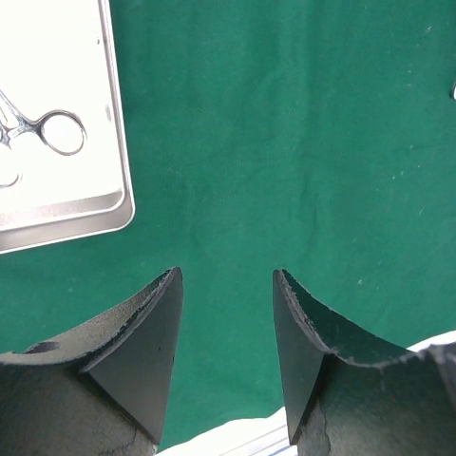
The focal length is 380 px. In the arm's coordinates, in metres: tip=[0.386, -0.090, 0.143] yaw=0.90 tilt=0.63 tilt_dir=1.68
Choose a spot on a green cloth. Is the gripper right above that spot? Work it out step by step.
Green cloth: pixel (301, 142)
Spot straight below the gripper: (150, 183)
Offset right in the picture ≈ 0.121 m
Offset up in the picture ≈ 0.015 m
Picture right, in the arm's axes = (cos(yaw), sin(yaw)) = (cos(0.90), sin(0.90)) = (0.622, 0.783)
Picture up, in the arm's axes = (-sin(yaw), cos(yaw)) = (-0.783, 0.622)
Move = offset right × picture right + offset up × picture up = 0.121 × (0.622, 0.783) + 0.015 × (-0.783, 0.622) = (0.064, 0.104) m
Target = tip + move = (0.386, -0.090) + (0.064, 0.104) = (0.450, 0.014) m
Length of the move = √(0.064² + 0.104²) = 0.122 m
Lined up (within 0.02 m)? 0.122 ≥ 0.02, so no
